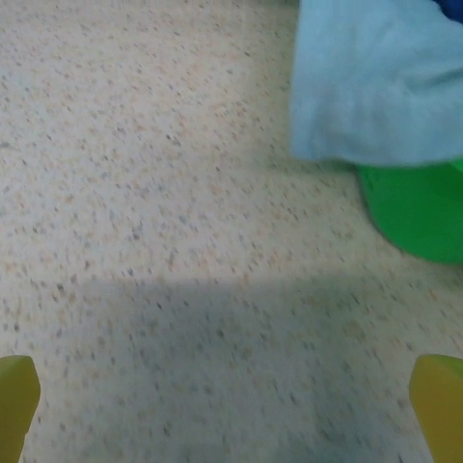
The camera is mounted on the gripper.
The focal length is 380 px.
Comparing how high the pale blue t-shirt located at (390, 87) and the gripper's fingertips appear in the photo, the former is higher.
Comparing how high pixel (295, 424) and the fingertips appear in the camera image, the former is lower.
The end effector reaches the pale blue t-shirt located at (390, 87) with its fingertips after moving 0.048 meters to the right, 0.063 meters up and 0.048 meters forward.
